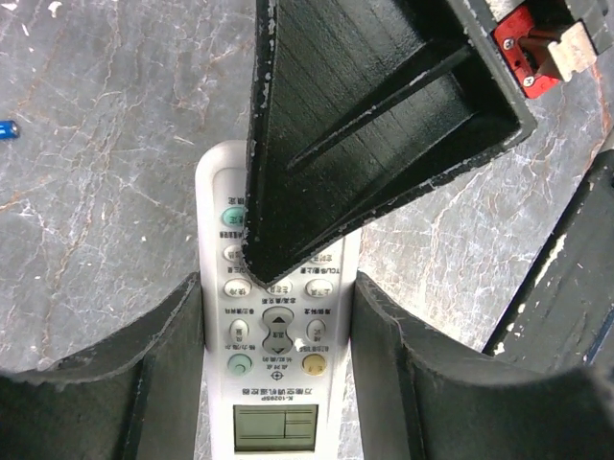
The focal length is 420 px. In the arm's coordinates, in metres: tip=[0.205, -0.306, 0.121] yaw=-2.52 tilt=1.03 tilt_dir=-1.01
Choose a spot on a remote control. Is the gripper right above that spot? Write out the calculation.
Remote control: at (275, 328)
Going straight down, the gripper lands at: (261, 288)
Gap right in the picture ≈ -0.003 m
Gap up in the picture ≈ -0.015 m
Picture right, in the arm's axes = (cos(yaw), sin(yaw)) = (cos(-2.52), sin(-2.52)) = (-0.813, -0.582)
Picture up, in the arm's axes = (-sin(yaw), cos(yaw)) = (0.582, -0.813)
Move = gap right × picture right + gap up × picture up = -0.003 × (-0.813, -0.582) + (-0.015) × (0.582, -0.813) = (-0.006, 0.014) m
Target = tip + move = (0.205, -0.306) + (-0.006, 0.014) = (0.199, -0.292) m
Length of the move = √((-0.006)² + 0.014²) = 0.015 m
Lined up (within 0.02 m)? 0.015 < 0.02, so yes
